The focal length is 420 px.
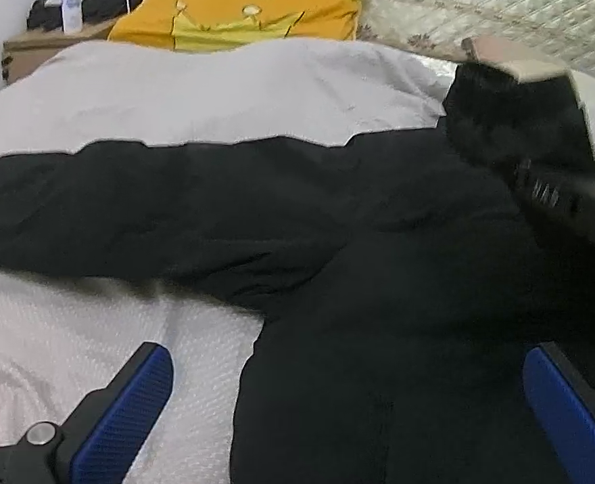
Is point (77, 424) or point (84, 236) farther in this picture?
point (84, 236)

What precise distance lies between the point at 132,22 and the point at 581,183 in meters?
1.006

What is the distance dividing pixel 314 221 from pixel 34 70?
1.104 m

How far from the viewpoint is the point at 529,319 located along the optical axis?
265 millimetres

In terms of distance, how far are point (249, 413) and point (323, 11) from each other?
2.887 ft

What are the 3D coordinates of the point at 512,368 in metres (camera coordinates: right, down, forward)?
(0.142, 0.088, 0.244)

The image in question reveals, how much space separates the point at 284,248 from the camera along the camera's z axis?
1.015ft

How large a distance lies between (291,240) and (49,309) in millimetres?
221

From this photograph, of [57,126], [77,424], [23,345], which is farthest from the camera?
[57,126]

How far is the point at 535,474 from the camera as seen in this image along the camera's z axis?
0.599 feet

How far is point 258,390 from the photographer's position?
229 mm

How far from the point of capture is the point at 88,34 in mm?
883

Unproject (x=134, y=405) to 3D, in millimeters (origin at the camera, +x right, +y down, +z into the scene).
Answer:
(-42, 41, 93)

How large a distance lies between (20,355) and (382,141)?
16.31 inches

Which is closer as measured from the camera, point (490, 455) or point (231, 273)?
point (490, 455)

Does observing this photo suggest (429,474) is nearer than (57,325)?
Yes

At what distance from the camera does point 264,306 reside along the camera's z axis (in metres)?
0.303

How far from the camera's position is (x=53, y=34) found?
0.917 meters

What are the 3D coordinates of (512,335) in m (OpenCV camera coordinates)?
(0.151, 0.069, 0.262)

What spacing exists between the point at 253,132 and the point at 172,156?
0.532 ft

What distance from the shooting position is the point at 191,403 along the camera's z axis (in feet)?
0.866

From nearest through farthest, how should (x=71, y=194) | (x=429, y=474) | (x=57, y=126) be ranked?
(x=429, y=474) → (x=71, y=194) → (x=57, y=126)

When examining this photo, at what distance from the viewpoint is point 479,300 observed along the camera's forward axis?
27.9 centimetres
